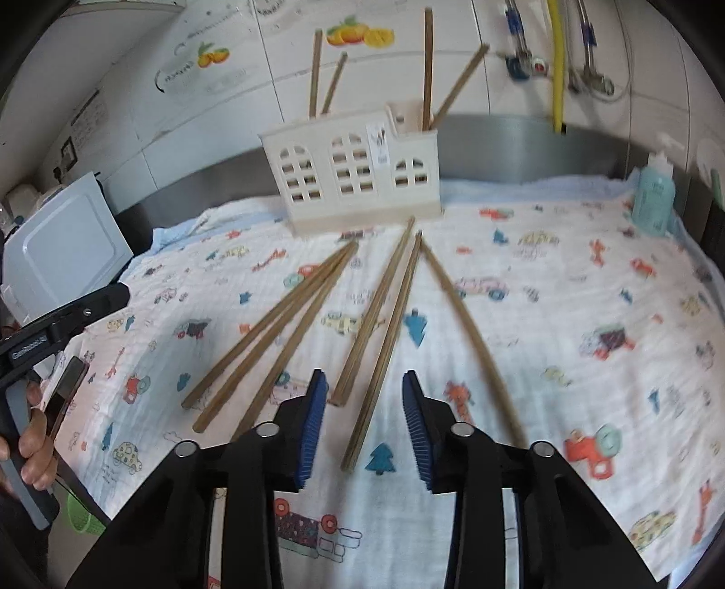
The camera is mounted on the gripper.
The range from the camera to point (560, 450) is 11.1 centimetres.
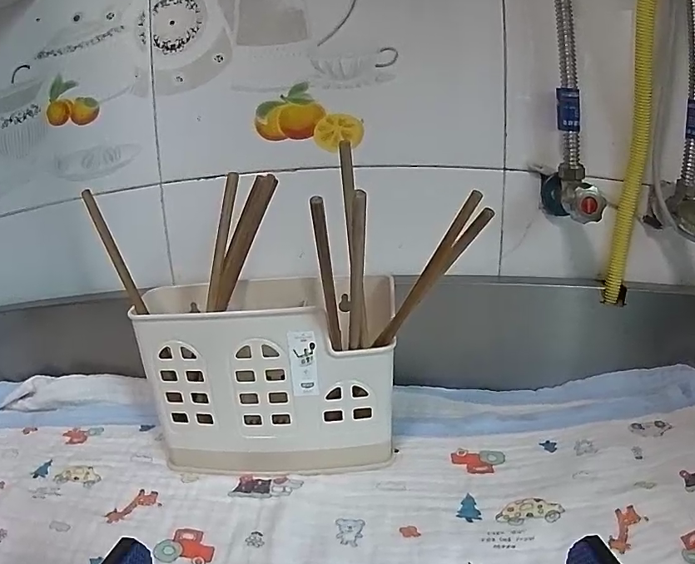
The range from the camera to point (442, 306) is 48.7 centimetres.
